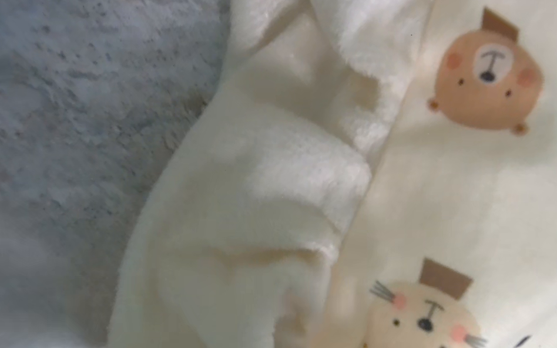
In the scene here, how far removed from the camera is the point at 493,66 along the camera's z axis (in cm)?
11.0

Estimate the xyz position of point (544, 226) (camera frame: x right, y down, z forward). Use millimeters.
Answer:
(78, 15, 110)

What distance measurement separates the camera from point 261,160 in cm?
10.6

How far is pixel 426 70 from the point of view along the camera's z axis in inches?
4.48

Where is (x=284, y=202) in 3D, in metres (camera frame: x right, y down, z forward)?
(0.002, 0.008, 0.104)

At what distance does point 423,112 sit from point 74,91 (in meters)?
0.095

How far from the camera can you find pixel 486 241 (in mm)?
110

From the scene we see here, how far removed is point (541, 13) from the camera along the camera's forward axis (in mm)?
109

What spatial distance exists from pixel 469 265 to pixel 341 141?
0.167 ft

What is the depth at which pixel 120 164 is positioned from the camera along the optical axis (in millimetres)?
119

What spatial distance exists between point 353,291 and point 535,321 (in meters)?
0.060

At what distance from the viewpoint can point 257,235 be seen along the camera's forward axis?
0.102m

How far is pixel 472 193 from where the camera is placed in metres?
0.110

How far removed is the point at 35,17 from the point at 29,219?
0.048m

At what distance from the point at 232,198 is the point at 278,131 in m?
0.021

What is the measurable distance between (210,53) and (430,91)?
0.219 ft

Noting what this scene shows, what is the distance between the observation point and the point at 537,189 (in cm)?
10.9

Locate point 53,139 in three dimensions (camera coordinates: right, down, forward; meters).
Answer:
(-0.059, -0.008, 0.111)
